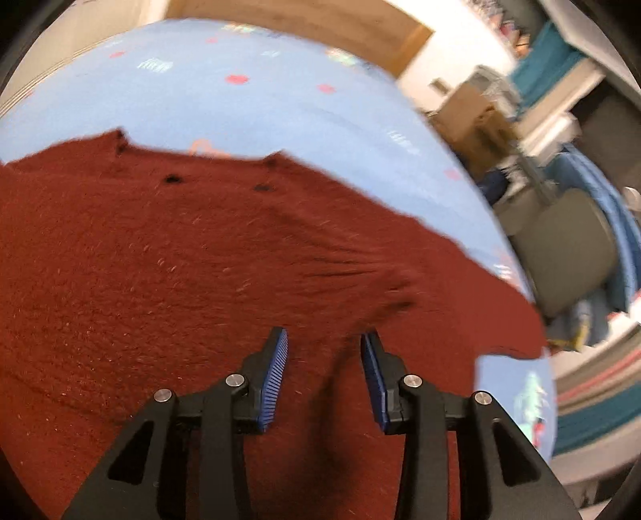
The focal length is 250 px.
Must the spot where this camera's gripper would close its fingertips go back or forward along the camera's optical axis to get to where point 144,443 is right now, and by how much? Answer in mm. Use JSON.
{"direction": "back", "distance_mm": 86}

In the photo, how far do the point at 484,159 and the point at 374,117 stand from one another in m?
1.316

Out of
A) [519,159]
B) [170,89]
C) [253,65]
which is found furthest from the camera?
[519,159]

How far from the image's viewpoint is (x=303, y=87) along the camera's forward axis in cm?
59.9

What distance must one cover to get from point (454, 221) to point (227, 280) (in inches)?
24.57

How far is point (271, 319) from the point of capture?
17.7cm

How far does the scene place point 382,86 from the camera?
0.997 m

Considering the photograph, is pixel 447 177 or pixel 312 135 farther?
pixel 447 177

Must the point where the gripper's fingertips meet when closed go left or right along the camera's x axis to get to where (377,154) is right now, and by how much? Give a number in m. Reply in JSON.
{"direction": "right", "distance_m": 0.143}

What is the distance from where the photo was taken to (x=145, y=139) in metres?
0.291

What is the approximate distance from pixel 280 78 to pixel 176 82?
0.323 m

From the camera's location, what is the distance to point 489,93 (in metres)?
1.034

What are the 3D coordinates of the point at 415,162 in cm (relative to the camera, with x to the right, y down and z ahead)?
(28.5, -32.3, 65.2)

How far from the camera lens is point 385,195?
482 mm

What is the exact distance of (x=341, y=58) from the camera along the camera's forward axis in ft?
3.426

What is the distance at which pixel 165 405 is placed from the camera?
56 millimetres

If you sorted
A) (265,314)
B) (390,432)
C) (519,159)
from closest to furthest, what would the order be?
(390,432) < (265,314) < (519,159)

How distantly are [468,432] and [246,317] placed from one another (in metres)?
0.153

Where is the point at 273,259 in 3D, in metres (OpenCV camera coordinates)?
(-0.039, -0.010, 0.205)

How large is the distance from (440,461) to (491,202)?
1.970m

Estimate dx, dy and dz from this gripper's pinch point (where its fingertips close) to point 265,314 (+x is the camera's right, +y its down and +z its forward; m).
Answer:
(-0.040, -0.002, 0.047)

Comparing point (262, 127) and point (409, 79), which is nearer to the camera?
point (262, 127)

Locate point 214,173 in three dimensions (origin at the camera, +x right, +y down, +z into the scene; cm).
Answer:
(-10.7, -9.9, 22.2)

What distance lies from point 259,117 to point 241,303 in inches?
17.08

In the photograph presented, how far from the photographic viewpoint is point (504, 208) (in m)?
1.330

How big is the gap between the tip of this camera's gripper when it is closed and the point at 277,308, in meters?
0.063

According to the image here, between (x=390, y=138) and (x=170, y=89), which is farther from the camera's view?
(x=390, y=138)
